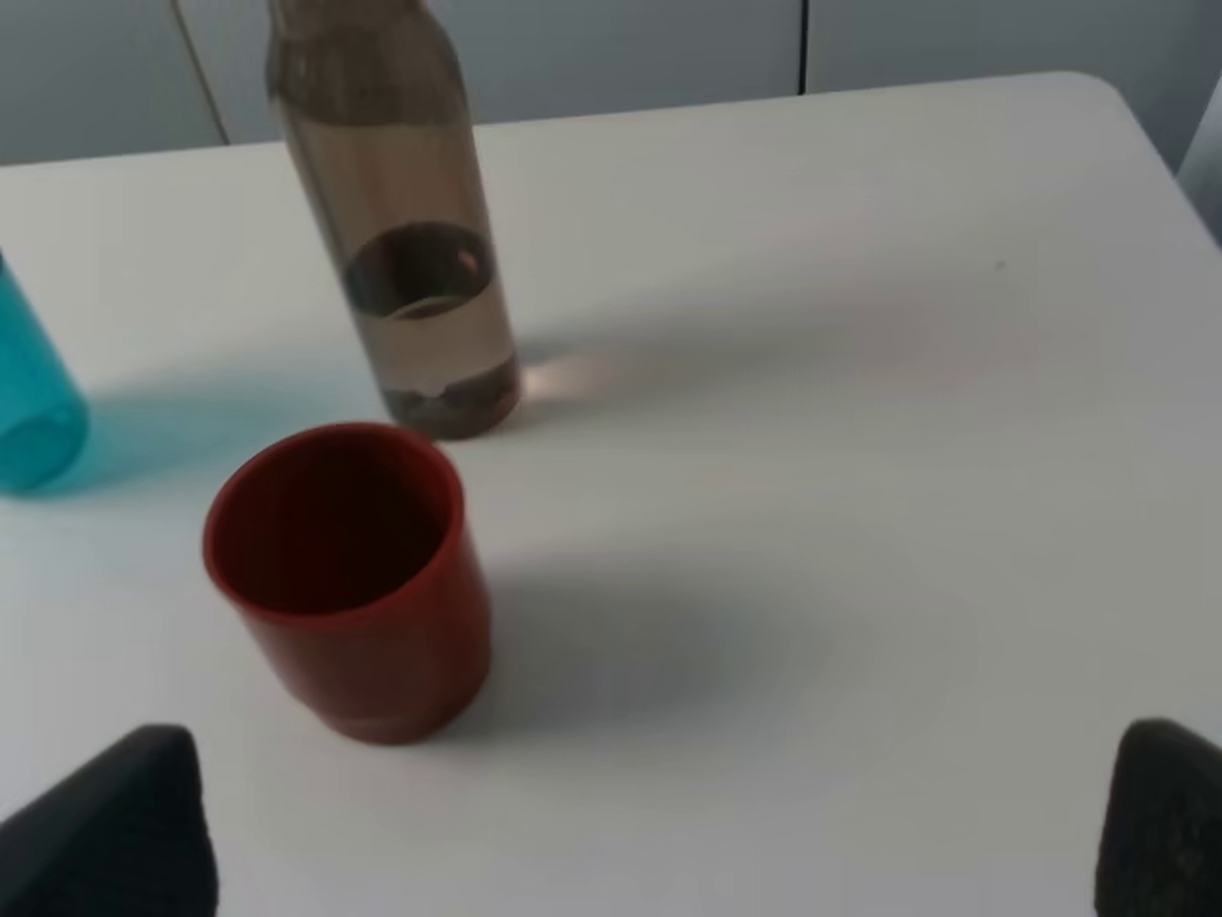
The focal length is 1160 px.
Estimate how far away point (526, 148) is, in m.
0.636
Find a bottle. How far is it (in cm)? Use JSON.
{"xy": [367, 94], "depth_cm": 38.1}
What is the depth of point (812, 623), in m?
0.428
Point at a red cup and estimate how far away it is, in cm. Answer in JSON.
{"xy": [337, 543], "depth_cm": 41.7}
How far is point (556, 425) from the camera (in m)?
0.498
